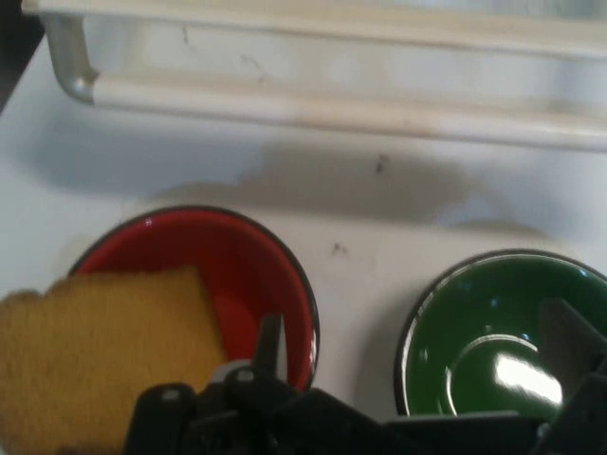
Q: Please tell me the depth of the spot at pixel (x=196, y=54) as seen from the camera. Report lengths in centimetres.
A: About 45.0 centimetres
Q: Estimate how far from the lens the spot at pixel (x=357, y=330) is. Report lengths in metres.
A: About 0.382 metres
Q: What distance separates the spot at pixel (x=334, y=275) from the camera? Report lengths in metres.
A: About 0.394 metres
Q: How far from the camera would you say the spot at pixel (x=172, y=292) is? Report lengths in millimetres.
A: About 347 millimetres
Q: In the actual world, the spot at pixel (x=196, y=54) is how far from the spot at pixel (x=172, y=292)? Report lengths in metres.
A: About 0.203 metres
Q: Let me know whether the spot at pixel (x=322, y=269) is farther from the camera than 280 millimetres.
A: Yes
